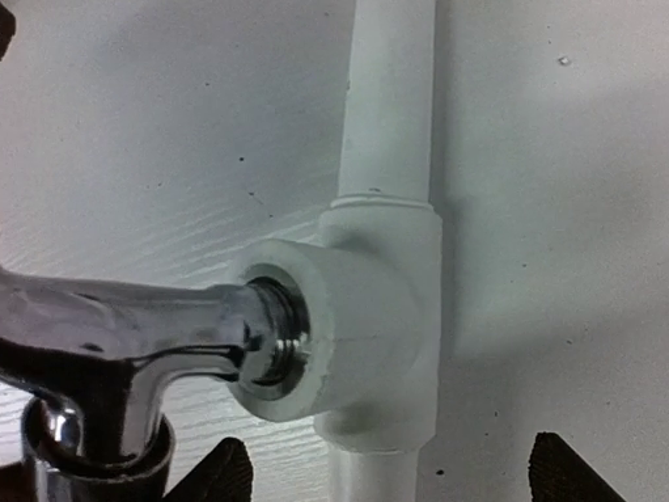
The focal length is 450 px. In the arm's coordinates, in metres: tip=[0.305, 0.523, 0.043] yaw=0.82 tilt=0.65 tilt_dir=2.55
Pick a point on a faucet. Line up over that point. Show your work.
Faucet: at (96, 349)
Going straight down, the gripper lands at: (406, 441)
Offset right in the image ~ -0.037 m
Offset up in the image ~ 0.027 m
Image right, in the arm's axes = (cos(yaw), sin(yaw)) = (cos(0.82), sin(0.82)) = (0.682, 0.731)
Image up, in the arm's axes = (-sin(yaw), cos(yaw)) = (-0.731, 0.682)
Move = offset right * image right + offset up * image up = -0.037 * (0.682, 0.731) + 0.027 * (-0.731, 0.682) = (-0.045, -0.009) m
Target = tip + move = (0.305, 0.523) + (-0.045, -0.009) = (0.260, 0.514) m
Length of the move = sqrt((-0.045)**2 + (-0.009)**2) = 0.046 m
Lined up already (within 0.02 m)? 0.046 >= 0.02, so no
